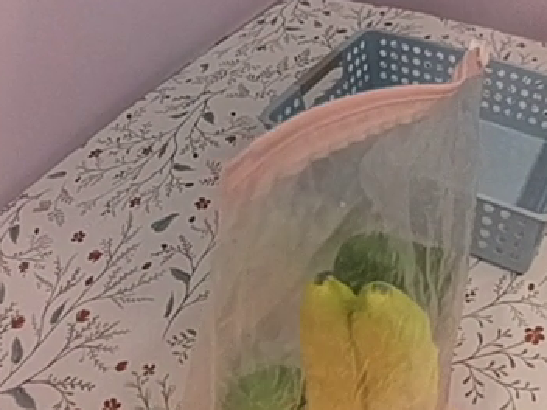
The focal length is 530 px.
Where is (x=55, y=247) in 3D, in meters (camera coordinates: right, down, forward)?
(-0.238, 0.048, 0.546)

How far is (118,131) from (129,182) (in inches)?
4.56

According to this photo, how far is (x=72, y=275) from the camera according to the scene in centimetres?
51.2

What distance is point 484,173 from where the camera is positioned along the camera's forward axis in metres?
0.517

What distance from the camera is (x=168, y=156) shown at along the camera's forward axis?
0.625 meters

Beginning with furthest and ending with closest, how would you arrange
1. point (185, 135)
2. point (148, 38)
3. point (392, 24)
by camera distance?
point (392, 24), point (148, 38), point (185, 135)

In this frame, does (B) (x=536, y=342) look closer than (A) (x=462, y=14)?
Yes

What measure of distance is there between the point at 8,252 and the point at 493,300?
0.504 metres

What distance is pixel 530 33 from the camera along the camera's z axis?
2.450 feet

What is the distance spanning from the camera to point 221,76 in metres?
0.738

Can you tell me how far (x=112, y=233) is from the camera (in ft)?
1.792

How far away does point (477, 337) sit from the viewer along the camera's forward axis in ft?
1.293

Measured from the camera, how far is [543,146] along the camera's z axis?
1.737 feet

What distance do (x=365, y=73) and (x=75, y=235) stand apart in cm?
38.9

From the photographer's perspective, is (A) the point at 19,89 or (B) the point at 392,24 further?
(B) the point at 392,24

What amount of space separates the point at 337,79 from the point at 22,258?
1.338 ft

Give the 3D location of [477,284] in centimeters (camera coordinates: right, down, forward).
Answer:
(17.4, 7.0, 42.9)
